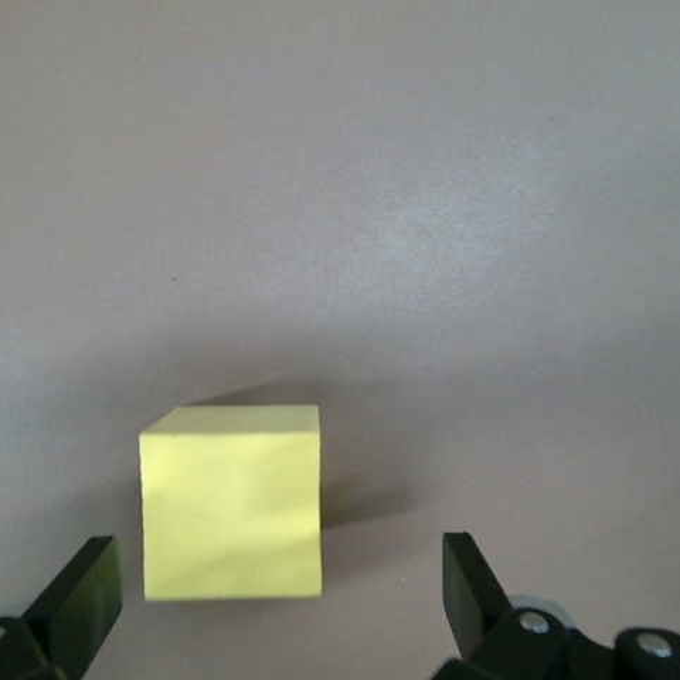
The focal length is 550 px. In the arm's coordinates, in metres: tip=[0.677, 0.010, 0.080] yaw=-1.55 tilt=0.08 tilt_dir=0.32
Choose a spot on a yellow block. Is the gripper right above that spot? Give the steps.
Yellow block: at (235, 500)
Spot straight below the gripper: (289, 512)
Offset right in the image ≈ -0.018 m
Offset up in the image ≈ 0.003 m
Image right, in the arm's axes = (cos(yaw), sin(yaw)) = (cos(-1.55), sin(-1.55)) = (0.021, -1.000)
Image up, in the arm's axes = (-sin(yaw), cos(yaw)) = (1.000, 0.021)
Move = offset right × image right + offset up × image up = -0.018 × (0.021, -1.000) + 0.003 × (1.000, 0.021) = (0.003, 0.018) m
Target = tip + move = (0.677, 0.010) + (0.003, 0.018) = (0.680, 0.028) m
Length of the move = √(0.003² + 0.018²) = 0.018 m
Lined up (within 0.02 m)? 0.018 < 0.02, so yes
